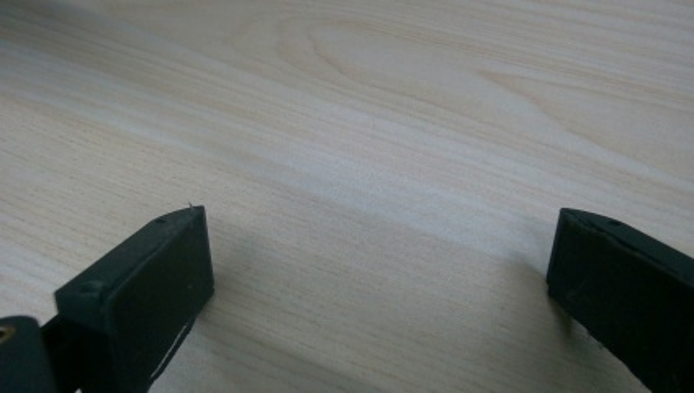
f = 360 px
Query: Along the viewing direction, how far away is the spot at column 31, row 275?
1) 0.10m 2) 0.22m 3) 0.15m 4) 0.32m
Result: 1
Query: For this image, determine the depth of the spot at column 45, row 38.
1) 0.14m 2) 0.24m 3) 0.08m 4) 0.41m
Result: 1
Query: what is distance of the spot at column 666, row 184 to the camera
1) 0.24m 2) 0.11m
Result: 2
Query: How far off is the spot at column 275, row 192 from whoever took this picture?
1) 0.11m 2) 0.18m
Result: 1
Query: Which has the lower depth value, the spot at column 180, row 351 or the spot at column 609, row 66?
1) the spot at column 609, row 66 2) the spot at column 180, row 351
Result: 2
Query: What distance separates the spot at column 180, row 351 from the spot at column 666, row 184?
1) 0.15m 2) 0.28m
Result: 1
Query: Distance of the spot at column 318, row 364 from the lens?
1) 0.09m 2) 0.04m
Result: 1
